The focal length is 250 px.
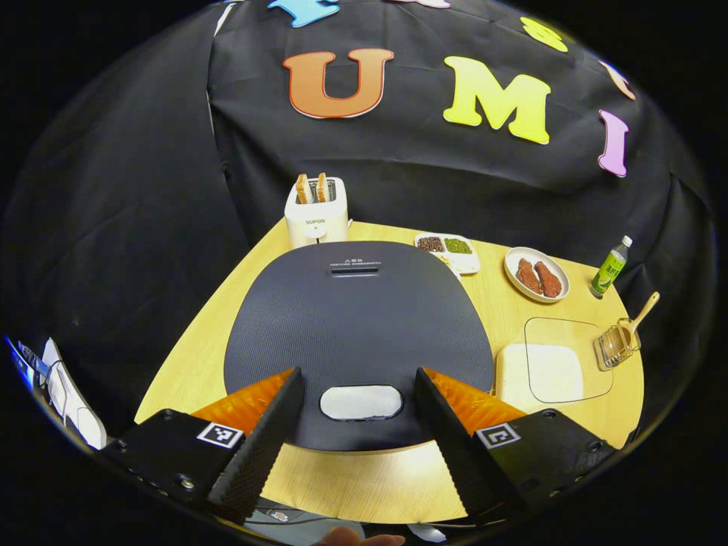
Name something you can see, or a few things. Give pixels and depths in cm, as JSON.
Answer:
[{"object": "toaster", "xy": [315, 218], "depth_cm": 42.2}, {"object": "closed rice cooker", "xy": [353, 326], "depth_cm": 19.3}]

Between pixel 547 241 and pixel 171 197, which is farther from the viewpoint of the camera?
pixel 547 241

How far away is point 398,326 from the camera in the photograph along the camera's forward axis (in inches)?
7.59

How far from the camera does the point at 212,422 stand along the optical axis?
6.7 cm

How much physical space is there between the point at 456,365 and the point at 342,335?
0.094m

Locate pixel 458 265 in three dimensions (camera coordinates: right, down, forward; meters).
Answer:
(0.217, -0.021, 0.528)

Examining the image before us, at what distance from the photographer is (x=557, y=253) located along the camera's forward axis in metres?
0.689

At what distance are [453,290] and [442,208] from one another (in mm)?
548

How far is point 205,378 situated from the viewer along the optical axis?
1.048 feet

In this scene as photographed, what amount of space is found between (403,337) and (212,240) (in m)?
0.889

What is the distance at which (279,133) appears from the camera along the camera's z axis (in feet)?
1.980

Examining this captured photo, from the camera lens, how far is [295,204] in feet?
1.431

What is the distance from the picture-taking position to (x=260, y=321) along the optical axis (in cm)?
19.3

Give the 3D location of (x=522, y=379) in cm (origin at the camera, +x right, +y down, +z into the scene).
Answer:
(25.2, 19.1, 28.8)

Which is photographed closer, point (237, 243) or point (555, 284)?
point (555, 284)

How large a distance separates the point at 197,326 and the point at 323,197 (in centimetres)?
40.8

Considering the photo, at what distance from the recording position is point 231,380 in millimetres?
147
